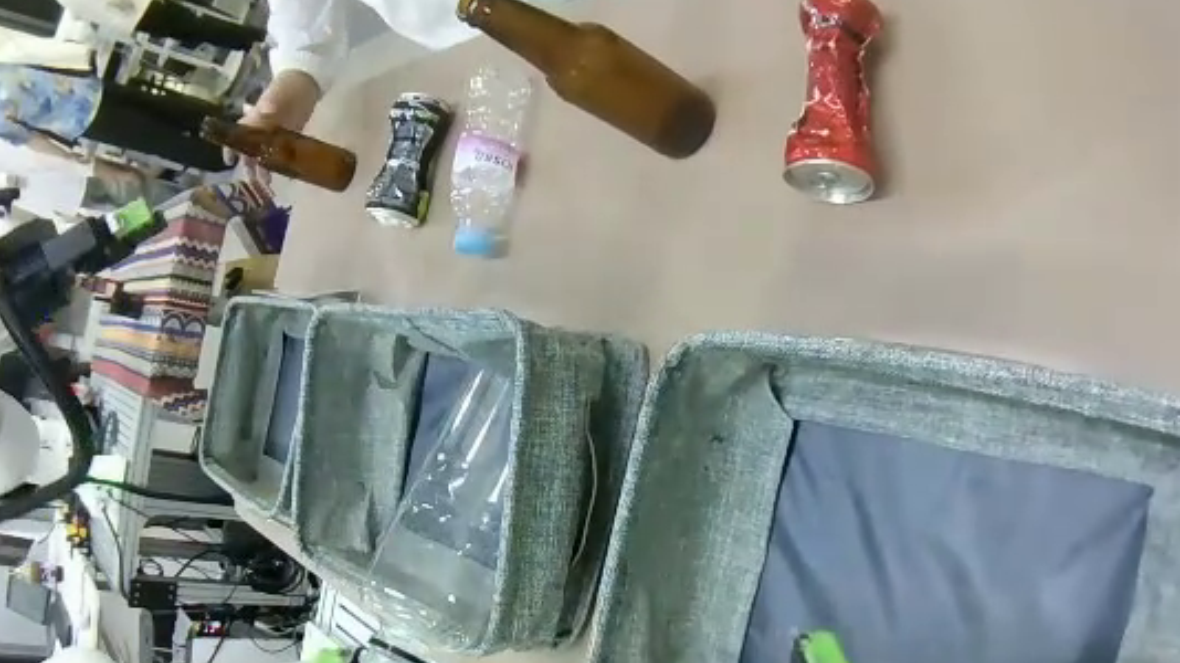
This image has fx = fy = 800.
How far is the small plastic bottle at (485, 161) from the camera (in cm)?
68.4
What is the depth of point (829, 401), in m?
0.411
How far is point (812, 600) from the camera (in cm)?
41.0
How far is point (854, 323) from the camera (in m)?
0.423
